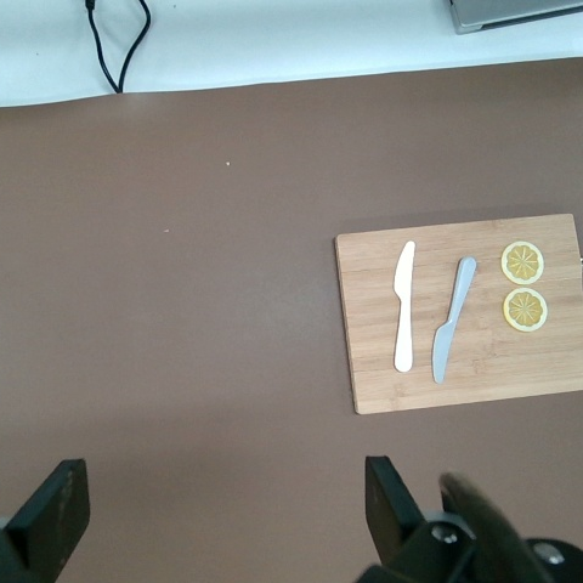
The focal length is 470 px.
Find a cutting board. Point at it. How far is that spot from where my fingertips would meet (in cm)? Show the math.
Where the fingertips would meet: pixel (225, 464), depth ≈ 16.4 cm
Cutting board: pixel (474, 377), depth ≈ 61.1 cm
Forward = object depth − fingertip depth = 61.1 − 16.4 = 44.7 cm
Right of the fingertips ≈ 29.5 cm
Down from the fingertips ≈ 5.0 cm
Distance = √(forward² + right² + down²) = √(44.7² + 29.5² + 5.0²) = 53.8 cm
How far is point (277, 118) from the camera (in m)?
0.661
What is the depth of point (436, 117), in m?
0.665
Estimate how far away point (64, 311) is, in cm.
62.6
